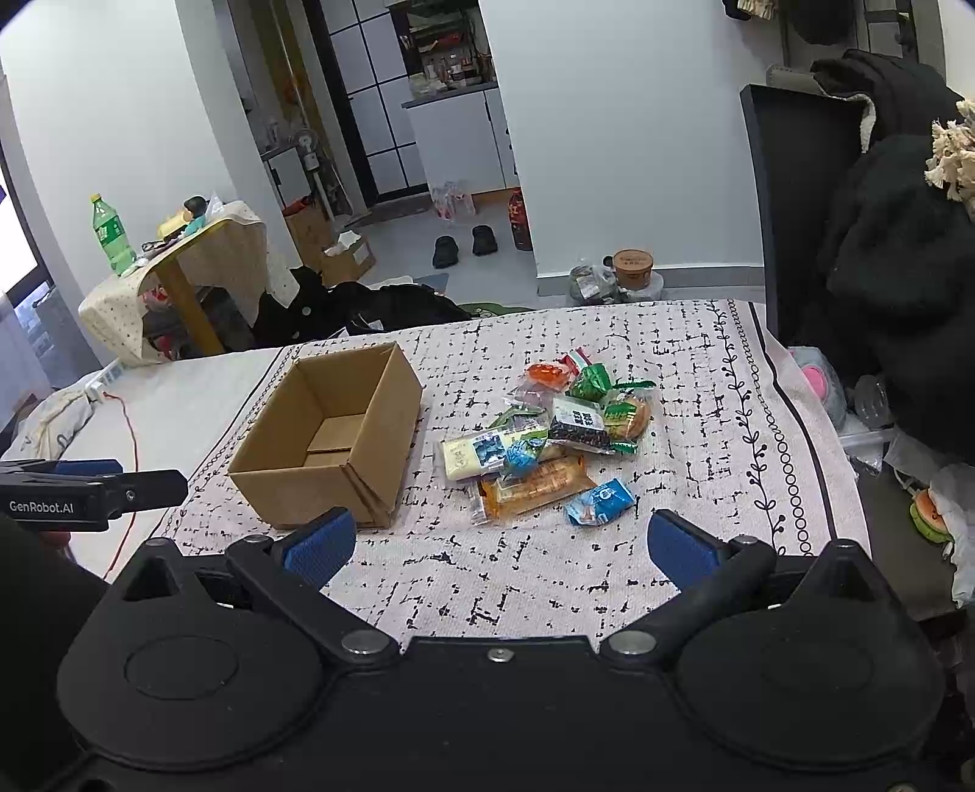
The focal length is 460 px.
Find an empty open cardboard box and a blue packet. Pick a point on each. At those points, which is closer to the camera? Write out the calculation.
Empty open cardboard box: at (333, 435), depth ≈ 56.7 cm
Blue packet: at (601, 500), depth ≈ 39.0 cm
Compare the depths: 39.0 < 56.7
Closer: blue packet
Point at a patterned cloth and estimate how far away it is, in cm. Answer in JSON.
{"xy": [689, 377], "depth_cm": 49.2}
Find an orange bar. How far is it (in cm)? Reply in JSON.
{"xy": [537, 485], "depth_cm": 41.6}
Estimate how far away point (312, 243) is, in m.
2.041
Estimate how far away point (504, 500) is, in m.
0.410
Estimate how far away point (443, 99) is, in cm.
220.5
